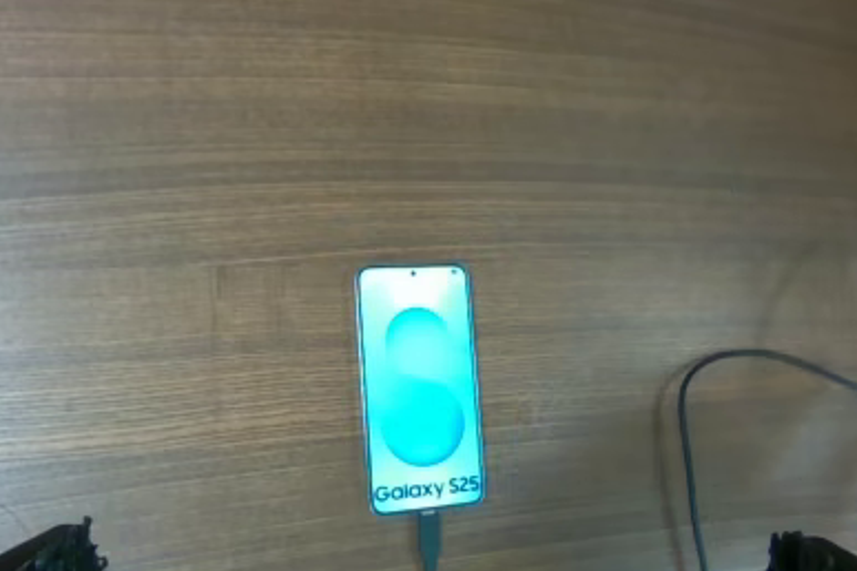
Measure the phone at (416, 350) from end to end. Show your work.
Actual size: about 14.4 cm
Edge pixels: (410, 266), (428, 506)
Apparent size = sqrt((428 - 410)^2 + (506 - 266)^2) = 241 px
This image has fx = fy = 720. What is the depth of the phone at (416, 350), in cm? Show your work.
Depth = focal length * actual size / apparent size = 720 * 14.4 / 241 = 43.0 cm
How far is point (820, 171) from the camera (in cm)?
55.6
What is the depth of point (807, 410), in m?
0.525
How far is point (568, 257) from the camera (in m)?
0.480
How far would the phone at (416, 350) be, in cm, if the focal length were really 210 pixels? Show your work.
Depth = focal length * actual size / apparent size = 210 * 14.4 / 241 = 12.5 cm
